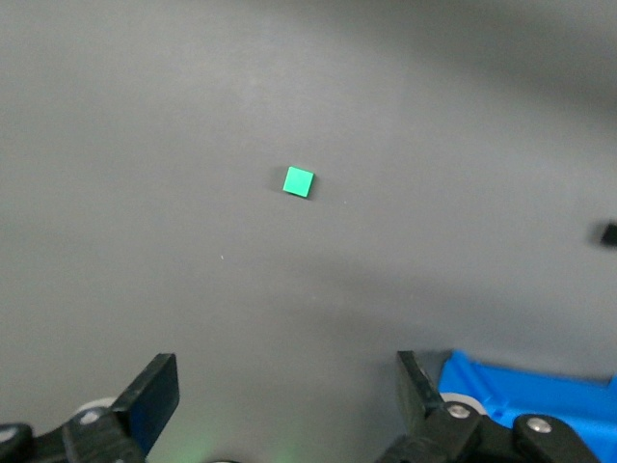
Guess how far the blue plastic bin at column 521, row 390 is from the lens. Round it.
22 in
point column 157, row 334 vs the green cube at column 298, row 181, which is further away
Point column 157, row 334
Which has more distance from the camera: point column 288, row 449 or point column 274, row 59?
Point column 288, row 449
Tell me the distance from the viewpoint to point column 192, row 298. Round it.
24 in
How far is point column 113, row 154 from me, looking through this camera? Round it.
22 in
